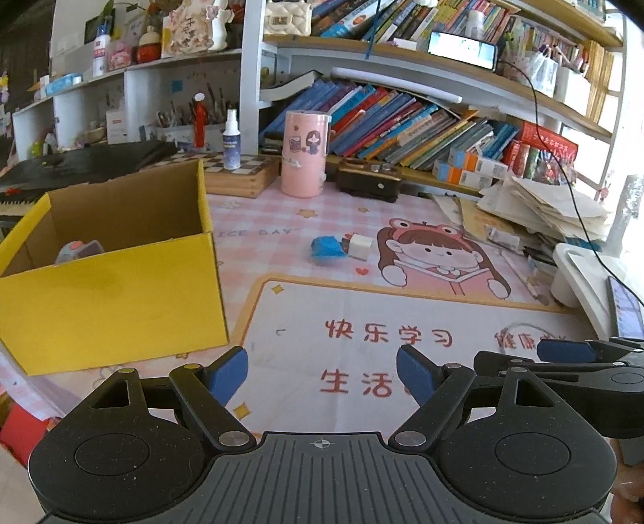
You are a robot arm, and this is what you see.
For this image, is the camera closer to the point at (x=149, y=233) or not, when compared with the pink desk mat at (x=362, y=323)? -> No.
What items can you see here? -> Yellow box, pink container, books, spray bottle, phone, papers, desk mat
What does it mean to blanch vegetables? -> Boil briefly, then cool in ice water
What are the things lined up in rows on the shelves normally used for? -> They are books, which are normally used for reading.
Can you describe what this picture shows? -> A black gripper with blue pads reaches over a cluttered desk with a cartoon-print mat, an open yellow box and shelves behind it.
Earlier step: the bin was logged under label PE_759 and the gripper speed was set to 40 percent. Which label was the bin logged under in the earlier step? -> The bin was logged under label PE_759.
